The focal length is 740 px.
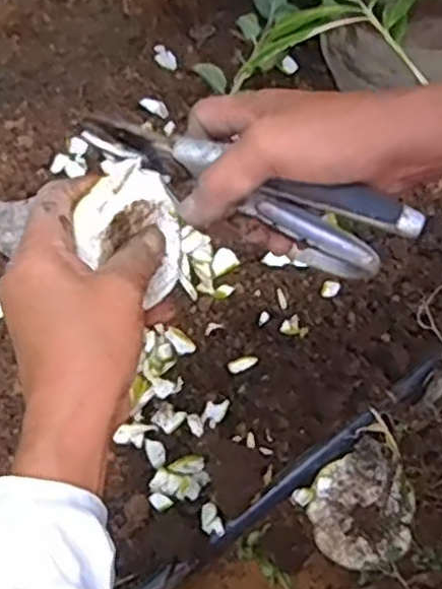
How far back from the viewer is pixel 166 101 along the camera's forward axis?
2.433 feet

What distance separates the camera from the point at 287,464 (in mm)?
627

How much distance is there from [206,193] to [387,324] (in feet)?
1.083

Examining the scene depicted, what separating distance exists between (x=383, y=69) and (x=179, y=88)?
215 millimetres

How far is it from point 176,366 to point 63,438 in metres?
0.317

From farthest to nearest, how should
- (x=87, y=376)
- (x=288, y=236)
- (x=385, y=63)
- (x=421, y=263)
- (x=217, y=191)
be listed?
(x=421, y=263)
(x=385, y=63)
(x=288, y=236)
(x=217, y=191)
(x=87, y=376)

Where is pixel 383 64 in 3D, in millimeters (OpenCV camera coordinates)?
(138, -195, 618)

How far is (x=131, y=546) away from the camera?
2.060 feet

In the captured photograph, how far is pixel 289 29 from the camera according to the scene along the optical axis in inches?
24.61

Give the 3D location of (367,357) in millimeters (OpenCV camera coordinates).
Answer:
(127, 55, 631)

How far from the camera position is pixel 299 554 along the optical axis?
24.65 inches

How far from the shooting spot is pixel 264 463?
623 millimetres

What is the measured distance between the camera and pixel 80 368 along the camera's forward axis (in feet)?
1.047

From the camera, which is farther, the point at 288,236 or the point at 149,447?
the point at 149,447

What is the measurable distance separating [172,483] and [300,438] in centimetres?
11.6

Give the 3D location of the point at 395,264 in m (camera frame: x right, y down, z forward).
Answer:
(0.160, -0.027, 0.663)

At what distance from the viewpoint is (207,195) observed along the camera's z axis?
0.368 meters

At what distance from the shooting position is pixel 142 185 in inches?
15.10

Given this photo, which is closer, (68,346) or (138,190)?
(68,346)

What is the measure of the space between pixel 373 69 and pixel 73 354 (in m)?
0.430

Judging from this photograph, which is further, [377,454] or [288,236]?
[377,454]

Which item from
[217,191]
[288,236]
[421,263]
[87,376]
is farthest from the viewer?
[421,263]

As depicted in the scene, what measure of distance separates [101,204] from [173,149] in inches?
2.01
